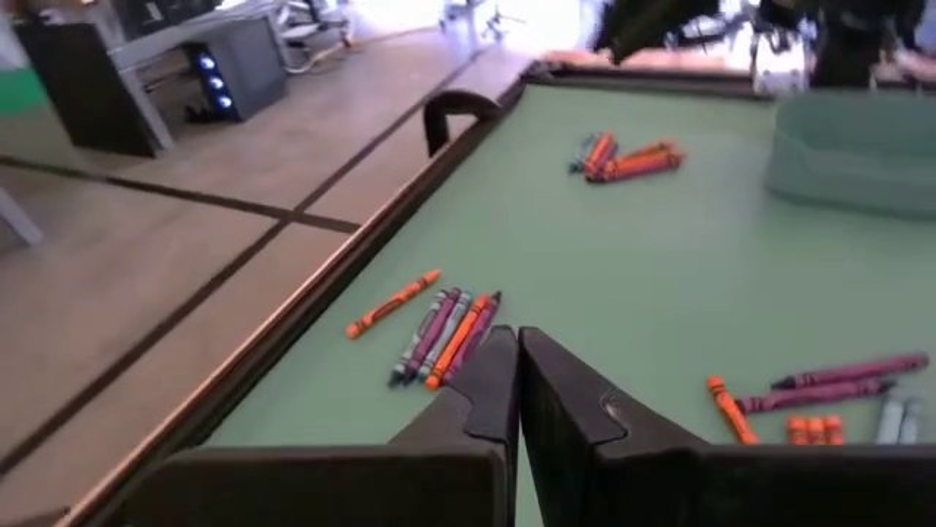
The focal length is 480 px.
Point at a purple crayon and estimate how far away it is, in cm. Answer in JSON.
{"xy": [859, 388], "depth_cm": 27.2}
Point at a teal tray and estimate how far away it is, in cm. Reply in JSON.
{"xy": [827, 141], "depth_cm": 44.0}
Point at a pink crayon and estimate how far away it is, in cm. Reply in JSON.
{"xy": [492, 302], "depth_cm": 37.5}
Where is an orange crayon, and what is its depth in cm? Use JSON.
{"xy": [404, 294], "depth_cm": 40.1}
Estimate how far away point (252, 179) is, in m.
2.415
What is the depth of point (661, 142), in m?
0.518
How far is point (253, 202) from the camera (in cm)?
221.8
